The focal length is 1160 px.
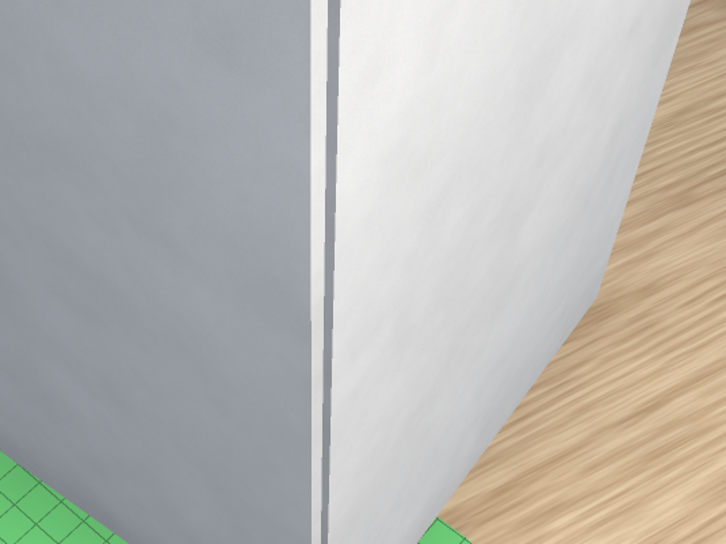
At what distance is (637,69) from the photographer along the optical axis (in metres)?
0.541

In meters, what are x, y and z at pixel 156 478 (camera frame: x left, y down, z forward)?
(0.095, 0.095, 0.527)

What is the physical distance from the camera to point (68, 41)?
0.327 meters

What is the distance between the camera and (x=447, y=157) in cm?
37.5

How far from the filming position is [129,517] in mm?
593

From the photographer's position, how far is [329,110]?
0.952 ft

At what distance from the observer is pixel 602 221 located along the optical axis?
641 millimetres

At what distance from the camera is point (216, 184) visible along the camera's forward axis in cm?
33.1

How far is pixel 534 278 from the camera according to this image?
0.566m

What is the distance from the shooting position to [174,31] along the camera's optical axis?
29.5cm

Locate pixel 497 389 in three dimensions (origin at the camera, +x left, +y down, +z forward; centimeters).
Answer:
(-7.1, 6.2, 61.8)

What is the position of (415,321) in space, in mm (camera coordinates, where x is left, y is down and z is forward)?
(-19, 18, 430)
